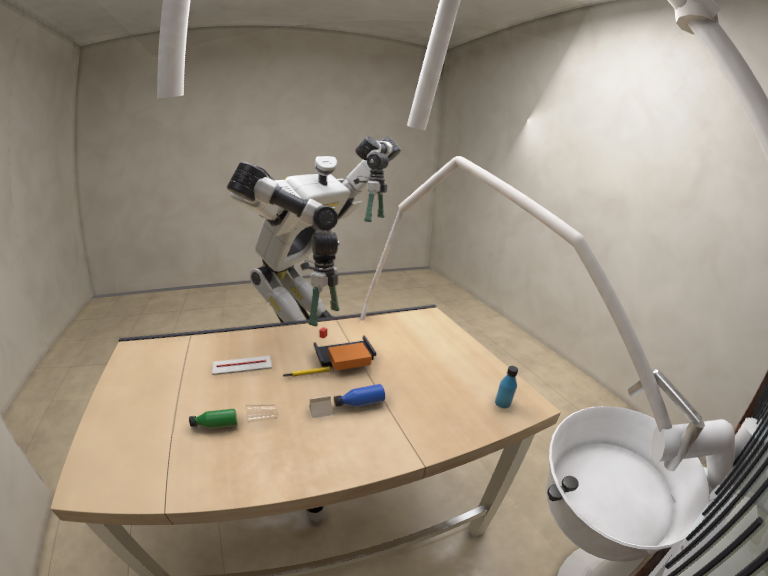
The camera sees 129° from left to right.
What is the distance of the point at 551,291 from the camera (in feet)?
8.888

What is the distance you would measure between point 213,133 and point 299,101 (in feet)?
3.307

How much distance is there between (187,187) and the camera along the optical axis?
10.468 ft

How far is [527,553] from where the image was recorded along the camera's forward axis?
107.5cm

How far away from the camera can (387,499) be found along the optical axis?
1.389m

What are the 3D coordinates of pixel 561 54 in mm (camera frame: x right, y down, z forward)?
(1493, -1964, 2121)

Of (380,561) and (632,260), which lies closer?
(380,561)

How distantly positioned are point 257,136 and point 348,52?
4.715ft

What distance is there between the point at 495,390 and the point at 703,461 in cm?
196.4

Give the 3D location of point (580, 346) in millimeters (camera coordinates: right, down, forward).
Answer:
(1601, 477, 2434)

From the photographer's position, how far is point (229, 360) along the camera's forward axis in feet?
3.422

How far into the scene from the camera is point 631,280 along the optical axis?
77.10 inches

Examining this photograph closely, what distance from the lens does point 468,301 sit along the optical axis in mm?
3653

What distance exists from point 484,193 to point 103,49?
4.613 metres

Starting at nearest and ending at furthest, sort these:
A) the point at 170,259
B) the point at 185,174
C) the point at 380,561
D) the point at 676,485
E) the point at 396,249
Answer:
the point at 676,485 → the point at 380,561 → the point at 185,174 → the point at 170,259 → the point at 396,249

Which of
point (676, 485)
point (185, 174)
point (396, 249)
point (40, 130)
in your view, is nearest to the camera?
point (676, 485)

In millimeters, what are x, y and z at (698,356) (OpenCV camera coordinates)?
(1980, 431, 1467)

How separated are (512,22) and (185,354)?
368.2 centimetres

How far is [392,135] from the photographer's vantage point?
385.4 centimetres

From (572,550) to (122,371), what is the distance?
196.4 centimetres

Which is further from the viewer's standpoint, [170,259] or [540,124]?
[170,259]

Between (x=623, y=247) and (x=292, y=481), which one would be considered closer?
(x=292, y=481)

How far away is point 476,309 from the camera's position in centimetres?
346.7
